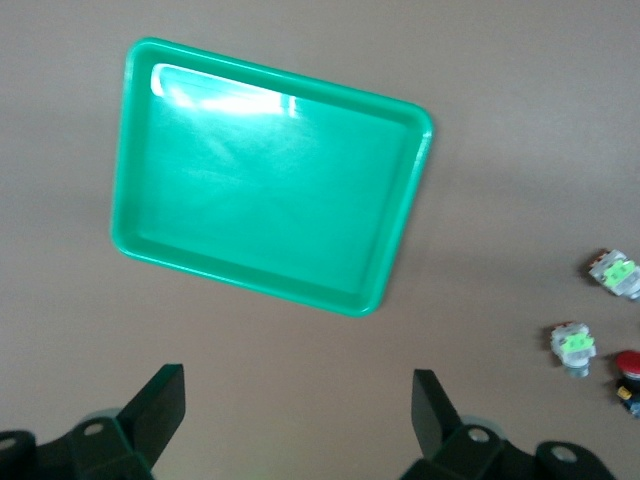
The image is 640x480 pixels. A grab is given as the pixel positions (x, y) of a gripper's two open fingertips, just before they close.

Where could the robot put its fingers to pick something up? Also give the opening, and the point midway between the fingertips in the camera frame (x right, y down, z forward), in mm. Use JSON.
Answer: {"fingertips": [[551, 359], [588, 325]], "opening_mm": 62, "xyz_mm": [311, 125, 486]}

